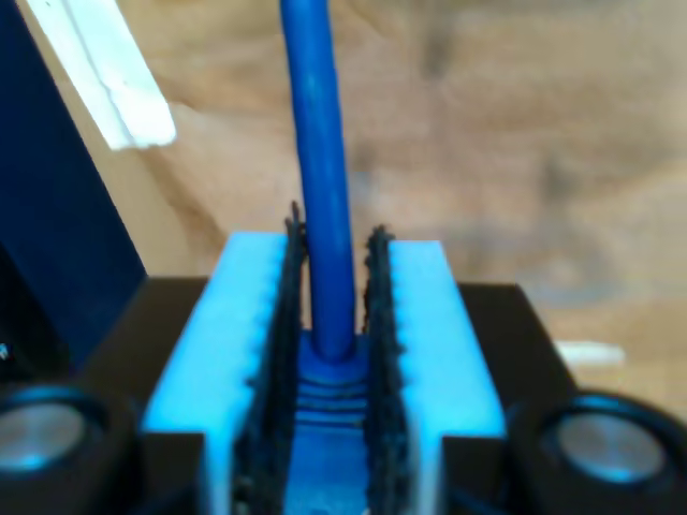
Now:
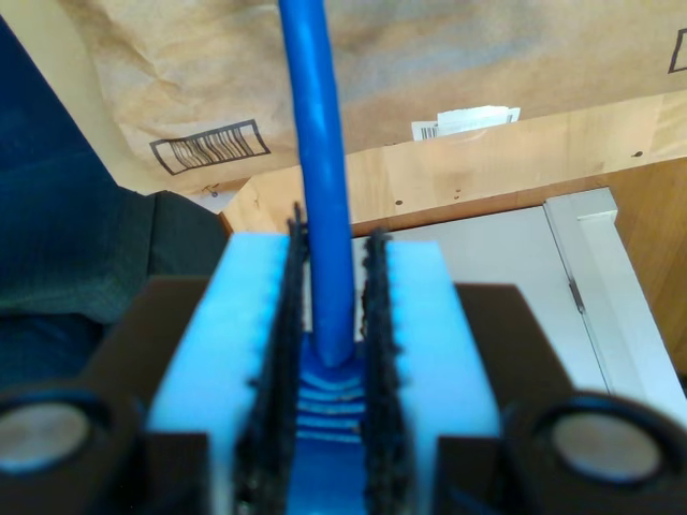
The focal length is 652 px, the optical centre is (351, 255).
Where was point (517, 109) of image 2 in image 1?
[626, 352]
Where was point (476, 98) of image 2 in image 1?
[580, 334]
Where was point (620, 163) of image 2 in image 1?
out of view
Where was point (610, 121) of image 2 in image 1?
out of view
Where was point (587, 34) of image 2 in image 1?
out of view
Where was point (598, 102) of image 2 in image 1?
out of view
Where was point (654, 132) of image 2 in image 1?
out of view
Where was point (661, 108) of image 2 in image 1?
out of view
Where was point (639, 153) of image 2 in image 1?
out of view
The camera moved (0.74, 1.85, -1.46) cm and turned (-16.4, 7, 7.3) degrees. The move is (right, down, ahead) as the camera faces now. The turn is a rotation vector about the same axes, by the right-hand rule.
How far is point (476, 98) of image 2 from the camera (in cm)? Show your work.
Match in image 1: (580, 334)
Lens distortion: small
With the camera's turn undone = (580, 334) rotated by (16.4, -7, -7.3) degrees = (492, 122)
Shift in y = 122 − 98 = 24 px
Pixels from centre = 122 − 255 = -133 px
Depth = (focal length × move down − pixels from centre × move ahead) ÷ shift = (652 × 1.85 − (-133) × (-1.46)) ÷ 24 = (1206.2 − 194.18) ÷ 24 = 1012.02 ÷ 24 = 42.2 cm
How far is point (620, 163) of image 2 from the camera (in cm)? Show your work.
Match in image 1: out of view, so can't triangulate
Depth ≈ 66.0 cm
